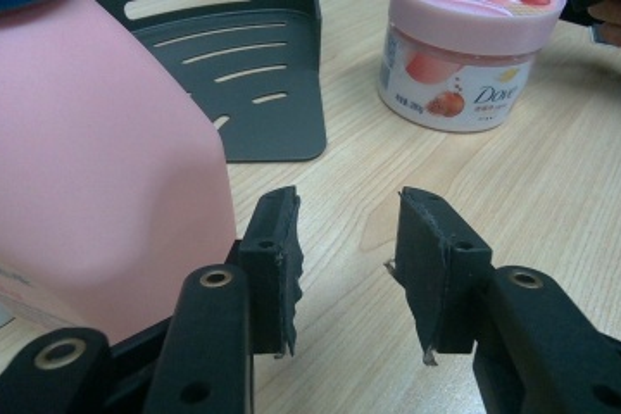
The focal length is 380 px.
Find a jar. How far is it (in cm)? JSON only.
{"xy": [464, 45], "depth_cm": 20.4}
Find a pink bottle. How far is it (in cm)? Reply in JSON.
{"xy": [92, 202], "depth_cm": 8.3}
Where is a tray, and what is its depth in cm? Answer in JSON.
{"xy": [237, 49], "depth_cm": 30.5}
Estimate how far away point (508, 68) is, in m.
0.214
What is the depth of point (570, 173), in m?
0.215
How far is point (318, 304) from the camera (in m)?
0.154
